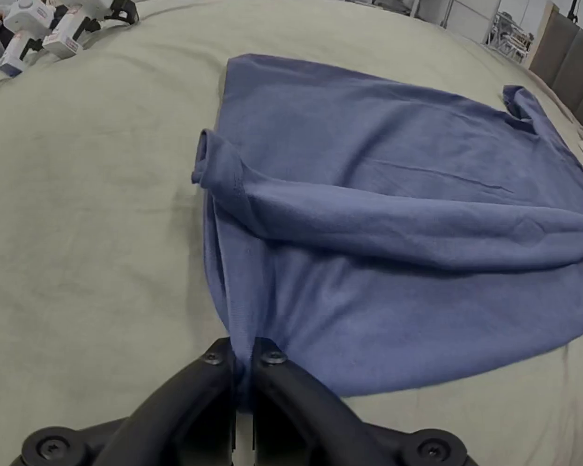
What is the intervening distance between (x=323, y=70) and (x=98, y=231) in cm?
26.6

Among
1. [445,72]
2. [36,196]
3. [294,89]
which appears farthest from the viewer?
[445,72]

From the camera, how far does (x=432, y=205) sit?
15.7 cm

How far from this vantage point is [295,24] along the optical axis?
1.276 feet

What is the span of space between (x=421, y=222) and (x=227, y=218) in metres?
0.115

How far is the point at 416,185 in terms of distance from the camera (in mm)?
188

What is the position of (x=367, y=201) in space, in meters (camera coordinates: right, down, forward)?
(0.044, -0.018, 0.149)

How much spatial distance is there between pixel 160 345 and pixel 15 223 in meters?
0.161

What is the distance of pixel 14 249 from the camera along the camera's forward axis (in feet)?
0.387

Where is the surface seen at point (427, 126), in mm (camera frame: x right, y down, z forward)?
(139, -103, 233)

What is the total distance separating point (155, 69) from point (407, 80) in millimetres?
330

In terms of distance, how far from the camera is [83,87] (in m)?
0.232

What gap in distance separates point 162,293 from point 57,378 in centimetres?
8.1

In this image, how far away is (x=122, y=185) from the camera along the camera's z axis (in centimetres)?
15.9

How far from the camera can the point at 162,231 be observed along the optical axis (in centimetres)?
14.6

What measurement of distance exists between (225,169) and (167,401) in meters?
0.111

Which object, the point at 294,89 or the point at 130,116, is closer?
the point at 130,116

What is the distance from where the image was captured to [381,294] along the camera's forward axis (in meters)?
0.145

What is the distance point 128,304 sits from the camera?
0.120 meters

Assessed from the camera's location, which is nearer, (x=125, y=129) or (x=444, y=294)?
(x=444, y=294)

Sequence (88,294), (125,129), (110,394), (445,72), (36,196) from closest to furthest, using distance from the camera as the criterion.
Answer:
(110,394), (88,294), (36,196), (125,129), (445,72)

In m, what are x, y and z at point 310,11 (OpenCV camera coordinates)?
(0.066, -0.500, 0.468)

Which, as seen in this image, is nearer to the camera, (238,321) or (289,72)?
(238,321)
